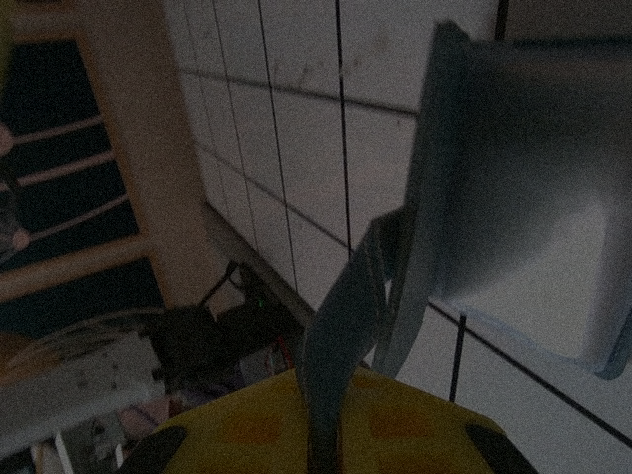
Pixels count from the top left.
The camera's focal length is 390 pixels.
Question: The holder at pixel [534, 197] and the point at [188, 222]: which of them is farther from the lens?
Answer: The point at [188, 222] lies farther out.

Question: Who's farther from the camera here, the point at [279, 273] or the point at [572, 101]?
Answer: the point at [279, 273]

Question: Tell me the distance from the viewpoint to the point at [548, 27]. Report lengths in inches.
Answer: The depth is 4.7 inches.

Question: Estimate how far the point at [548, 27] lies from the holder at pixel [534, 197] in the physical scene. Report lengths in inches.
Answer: Best guess: 2.1 inches.

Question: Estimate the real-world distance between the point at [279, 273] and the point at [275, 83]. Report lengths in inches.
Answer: Looks like 8.1 inches.

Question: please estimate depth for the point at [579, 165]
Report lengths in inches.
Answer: 4.3 inches.

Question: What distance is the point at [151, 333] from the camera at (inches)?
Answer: Its depth is about 16.3 inches.

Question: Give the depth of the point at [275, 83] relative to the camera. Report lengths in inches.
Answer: Its depth is about 11.5 inches.

